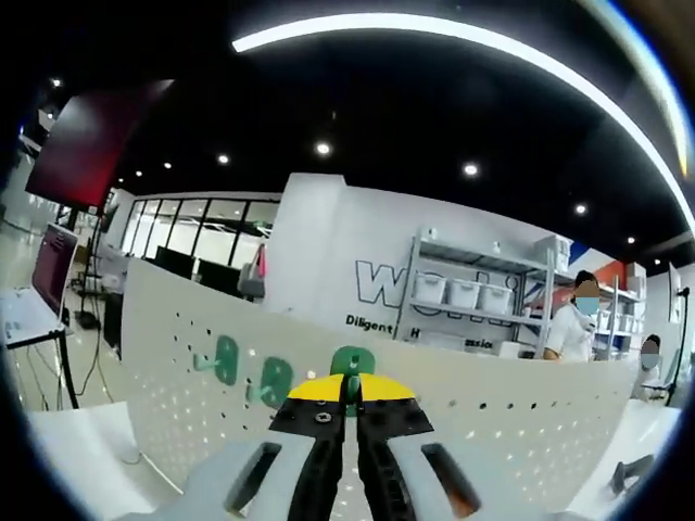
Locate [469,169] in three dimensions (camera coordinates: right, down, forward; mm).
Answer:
(1235, -1032, 2008)

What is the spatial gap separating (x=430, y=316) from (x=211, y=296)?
98.25 inches

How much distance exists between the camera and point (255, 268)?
2420 millimetres

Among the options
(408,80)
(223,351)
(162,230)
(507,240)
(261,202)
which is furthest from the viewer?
(162,230)

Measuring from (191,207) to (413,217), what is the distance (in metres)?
4.327

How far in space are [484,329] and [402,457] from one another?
276.1 centimetres

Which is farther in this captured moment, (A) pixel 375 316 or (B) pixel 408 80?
(A) pixel 375 316

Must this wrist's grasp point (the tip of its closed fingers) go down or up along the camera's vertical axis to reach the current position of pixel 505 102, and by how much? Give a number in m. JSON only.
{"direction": "up", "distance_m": 1.514}

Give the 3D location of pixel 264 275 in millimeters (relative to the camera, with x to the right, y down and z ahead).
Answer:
(-990, 74, 2494)

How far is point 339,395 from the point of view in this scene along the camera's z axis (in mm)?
85

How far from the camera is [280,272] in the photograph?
251.7 cm

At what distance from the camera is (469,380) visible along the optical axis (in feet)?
0.425

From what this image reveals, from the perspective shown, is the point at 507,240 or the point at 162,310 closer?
the point at 162,310

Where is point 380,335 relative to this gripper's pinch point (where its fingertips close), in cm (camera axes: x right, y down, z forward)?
(31.5, 69.1, 233.1)

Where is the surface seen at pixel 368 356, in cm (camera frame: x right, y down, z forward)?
(1.0, 5.2, 12.8)

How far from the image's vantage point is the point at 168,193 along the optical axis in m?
4.317

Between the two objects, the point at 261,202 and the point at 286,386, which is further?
the point at 261,202

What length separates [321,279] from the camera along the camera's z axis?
100.67 inches

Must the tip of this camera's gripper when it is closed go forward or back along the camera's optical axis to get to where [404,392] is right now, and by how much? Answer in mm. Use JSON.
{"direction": "back", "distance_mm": 42}

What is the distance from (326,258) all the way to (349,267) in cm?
28.0

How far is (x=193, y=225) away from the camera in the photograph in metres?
3.745

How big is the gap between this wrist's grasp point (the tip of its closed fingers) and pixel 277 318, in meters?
0.075

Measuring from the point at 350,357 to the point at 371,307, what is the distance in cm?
244.1

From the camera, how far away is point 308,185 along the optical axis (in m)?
2.676

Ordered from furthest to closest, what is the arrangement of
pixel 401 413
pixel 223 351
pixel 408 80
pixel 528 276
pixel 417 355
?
pixel 528 276 > pixel 408 80 > pixel 223 351 > pixel 417 355 > pixel 401 413

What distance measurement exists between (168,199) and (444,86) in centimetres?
597.1

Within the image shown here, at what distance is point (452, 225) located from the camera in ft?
8.377
